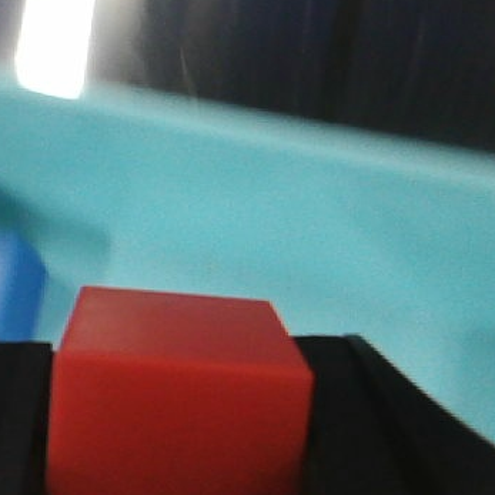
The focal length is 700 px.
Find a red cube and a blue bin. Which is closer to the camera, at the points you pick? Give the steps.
Red cube: at (183, 390), depth ≈ 9.1 cm
Blue bin: at (474, 264), depth ≈ 22.3 cm
Comparison: 9.1 < 22.3
Answer: red cube
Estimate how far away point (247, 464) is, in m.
0.09
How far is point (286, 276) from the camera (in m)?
0.28
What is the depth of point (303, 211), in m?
0.23
